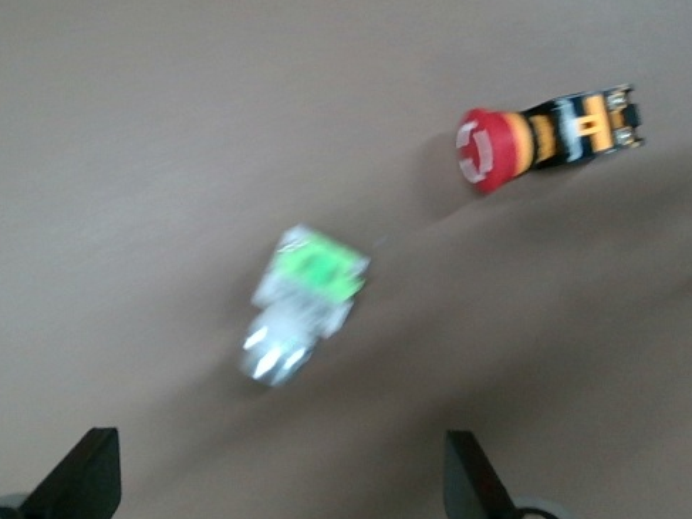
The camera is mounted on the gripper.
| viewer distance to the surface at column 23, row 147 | 238 millimeters |
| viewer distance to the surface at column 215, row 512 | 261 millimeters |
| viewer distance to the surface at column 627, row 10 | 280 millimeters |
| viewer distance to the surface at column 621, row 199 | 285 millimeters |
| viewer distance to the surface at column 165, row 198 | 249 millimeters |
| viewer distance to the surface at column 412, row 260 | 269 millimeters |
